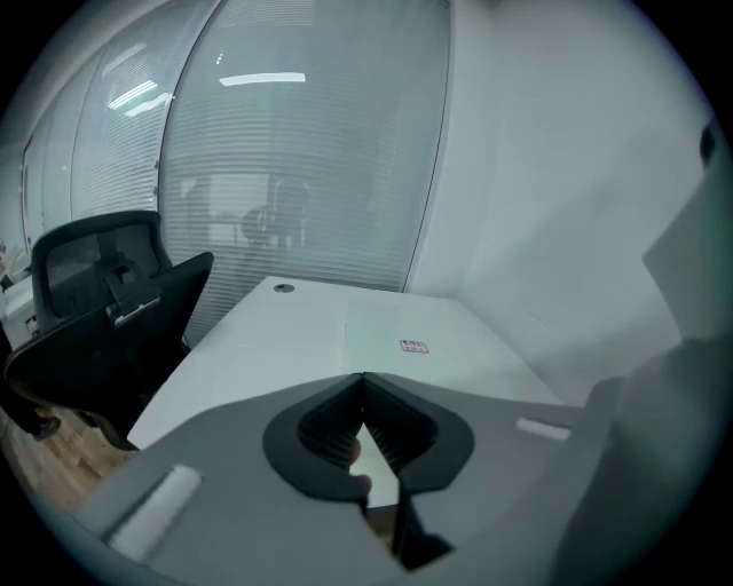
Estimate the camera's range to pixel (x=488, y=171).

522 mm

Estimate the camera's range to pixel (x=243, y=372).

227 mm

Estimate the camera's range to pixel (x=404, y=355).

344 mm

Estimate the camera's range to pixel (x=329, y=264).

614 mm

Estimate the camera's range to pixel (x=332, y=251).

595 mm

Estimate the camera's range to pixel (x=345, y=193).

520 mm

